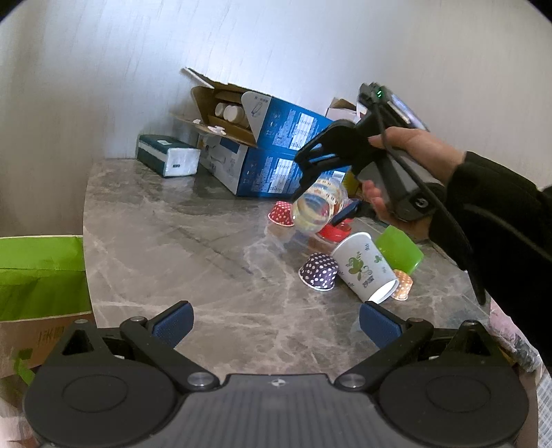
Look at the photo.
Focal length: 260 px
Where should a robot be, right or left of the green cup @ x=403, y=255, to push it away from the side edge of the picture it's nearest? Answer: right
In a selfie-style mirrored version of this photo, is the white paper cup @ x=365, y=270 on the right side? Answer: no
